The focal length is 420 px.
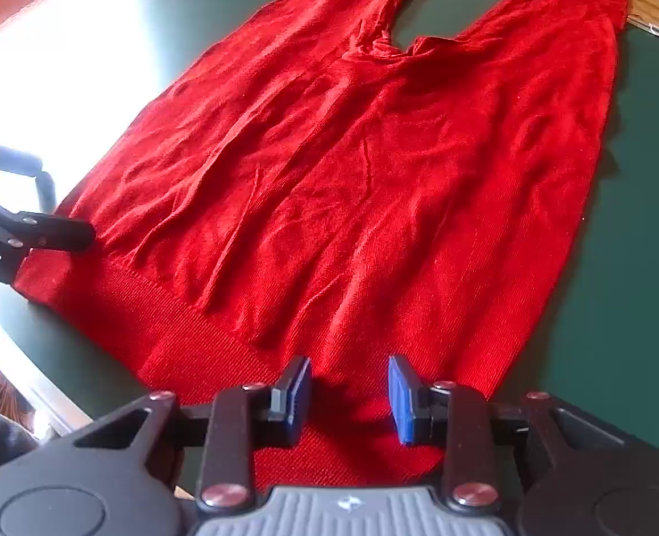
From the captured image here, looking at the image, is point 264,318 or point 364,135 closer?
point 264,318

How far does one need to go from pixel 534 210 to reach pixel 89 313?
0.757 feet

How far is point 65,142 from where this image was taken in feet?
0.901

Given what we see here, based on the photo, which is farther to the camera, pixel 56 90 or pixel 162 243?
pixel 56 90

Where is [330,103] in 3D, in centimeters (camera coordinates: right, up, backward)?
(0.0, 10.2, -25.0)

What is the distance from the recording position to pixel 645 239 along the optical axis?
190mm

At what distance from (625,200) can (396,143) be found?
0.143 meters

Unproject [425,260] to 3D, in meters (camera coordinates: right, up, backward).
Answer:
(0.043, 0.004, -0.191)

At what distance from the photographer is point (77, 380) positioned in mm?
174

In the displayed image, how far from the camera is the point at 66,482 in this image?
53 mm

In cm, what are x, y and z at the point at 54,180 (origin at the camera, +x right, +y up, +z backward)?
(-19.7, 6.2, -25.2)

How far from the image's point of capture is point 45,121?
298 millimetres

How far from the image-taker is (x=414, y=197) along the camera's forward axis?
0.683 feet

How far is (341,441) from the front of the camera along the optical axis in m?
0.150

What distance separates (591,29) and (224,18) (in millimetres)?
360

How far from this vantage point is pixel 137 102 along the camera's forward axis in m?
0.287

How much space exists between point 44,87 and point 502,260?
44.2cm

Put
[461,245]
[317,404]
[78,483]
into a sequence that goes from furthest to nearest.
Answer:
[461,245], [317,404], [78,483]

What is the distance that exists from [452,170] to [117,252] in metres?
0.183

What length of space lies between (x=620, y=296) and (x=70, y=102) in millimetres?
428

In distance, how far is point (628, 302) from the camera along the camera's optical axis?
173 mm

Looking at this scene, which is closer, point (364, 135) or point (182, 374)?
point (182, 374)

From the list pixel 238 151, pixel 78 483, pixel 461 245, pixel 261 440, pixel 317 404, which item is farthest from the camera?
pixel 238 151
